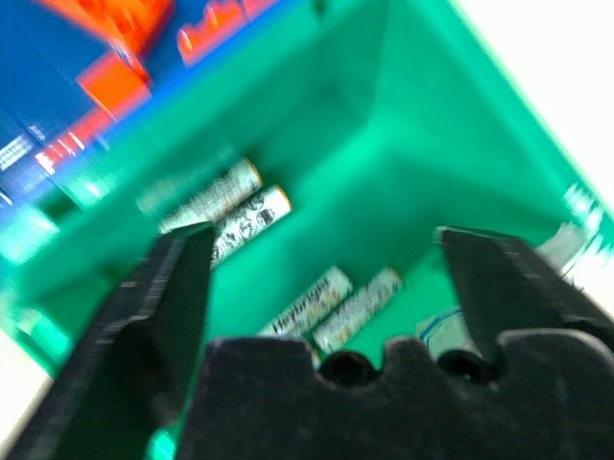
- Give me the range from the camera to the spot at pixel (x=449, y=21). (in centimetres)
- approximately 10 cm
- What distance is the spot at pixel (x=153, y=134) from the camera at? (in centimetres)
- approximately 11 cm
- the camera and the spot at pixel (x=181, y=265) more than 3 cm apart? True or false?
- true
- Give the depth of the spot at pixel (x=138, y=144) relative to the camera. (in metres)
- approximately 0.11 m
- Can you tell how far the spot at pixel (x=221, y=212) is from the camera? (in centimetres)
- approximately 17 cm
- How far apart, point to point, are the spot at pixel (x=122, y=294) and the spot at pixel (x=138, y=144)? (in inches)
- approximately 2 in
